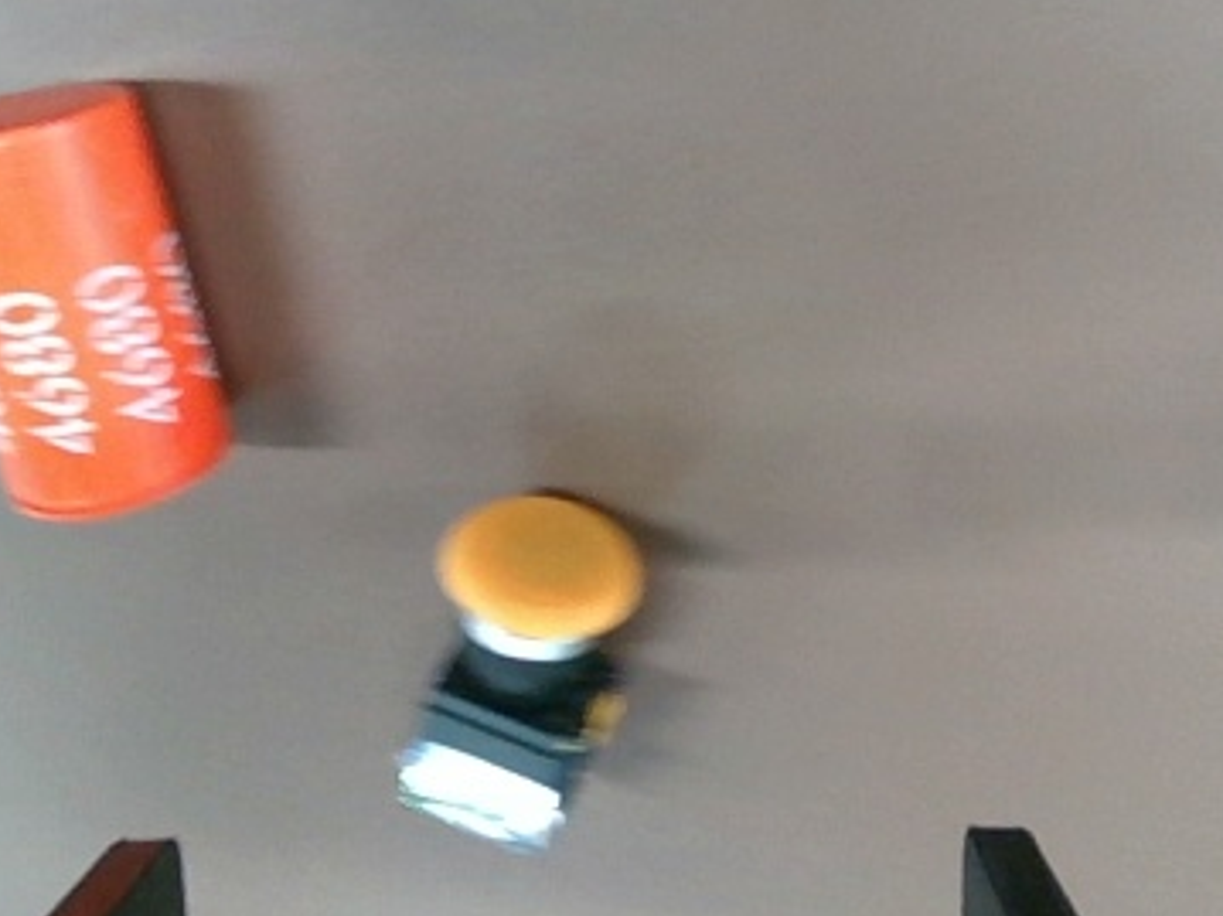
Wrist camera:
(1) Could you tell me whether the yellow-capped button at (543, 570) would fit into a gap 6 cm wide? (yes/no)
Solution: Yes.
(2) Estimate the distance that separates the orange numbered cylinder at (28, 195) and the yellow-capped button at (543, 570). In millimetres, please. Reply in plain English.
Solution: The distance separating the orange numbered cylinder at (28, 195) and the yellow-capped button at (543, 570) is roughly 120 mm.
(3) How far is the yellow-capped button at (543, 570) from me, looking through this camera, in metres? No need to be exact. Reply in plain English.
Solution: The estimated depth of the yellow-capped button at (543, 570) from the camera is 0.26 m.
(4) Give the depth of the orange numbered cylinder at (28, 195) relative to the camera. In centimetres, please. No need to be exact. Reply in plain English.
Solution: Measured from the camera, the orange numbered cylinder at (28, 195) is 24 cm away.
